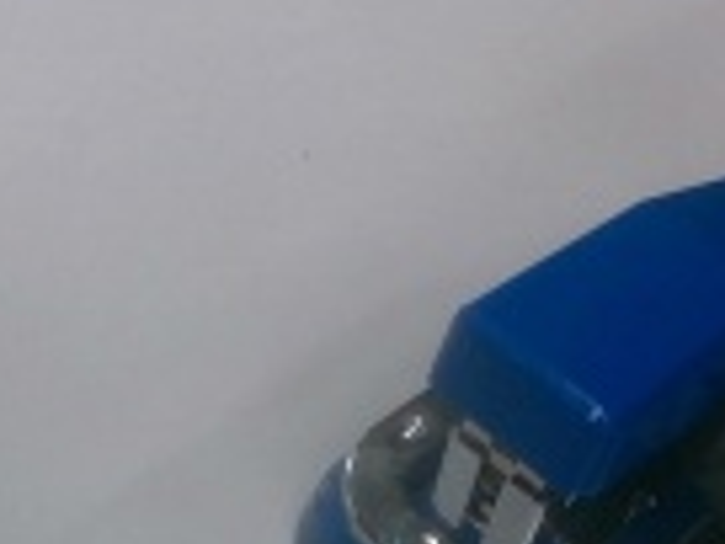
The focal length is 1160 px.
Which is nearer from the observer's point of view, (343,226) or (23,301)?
(23,301)

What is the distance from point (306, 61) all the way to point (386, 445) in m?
0.13

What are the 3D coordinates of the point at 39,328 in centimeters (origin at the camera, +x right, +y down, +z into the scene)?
(-5.7, 1.0, 20.2)

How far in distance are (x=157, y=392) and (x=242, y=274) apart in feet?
0.11

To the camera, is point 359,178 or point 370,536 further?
point 359,178

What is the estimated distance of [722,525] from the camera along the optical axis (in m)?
0.17

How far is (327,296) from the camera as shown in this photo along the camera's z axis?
218 mm

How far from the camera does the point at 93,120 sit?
24.7cm

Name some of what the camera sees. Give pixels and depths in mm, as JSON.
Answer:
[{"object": "bright metal channel", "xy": [482, 498], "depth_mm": 146}]

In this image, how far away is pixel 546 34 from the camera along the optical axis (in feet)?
0.99

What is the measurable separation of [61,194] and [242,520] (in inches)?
3.30

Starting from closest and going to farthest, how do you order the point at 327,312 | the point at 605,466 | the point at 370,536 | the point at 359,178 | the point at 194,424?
the point at 605,466
the point at 370,536
the point at 194,424
the point at 327,312
the point at 359,178

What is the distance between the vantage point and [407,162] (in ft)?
0.83

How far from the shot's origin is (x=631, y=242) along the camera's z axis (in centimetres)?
15.1

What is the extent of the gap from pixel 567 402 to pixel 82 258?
4.56 inches

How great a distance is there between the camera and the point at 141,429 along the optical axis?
189 mm

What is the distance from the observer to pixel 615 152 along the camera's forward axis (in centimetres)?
26.6

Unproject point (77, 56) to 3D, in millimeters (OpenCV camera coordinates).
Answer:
(-66, -50, 264)
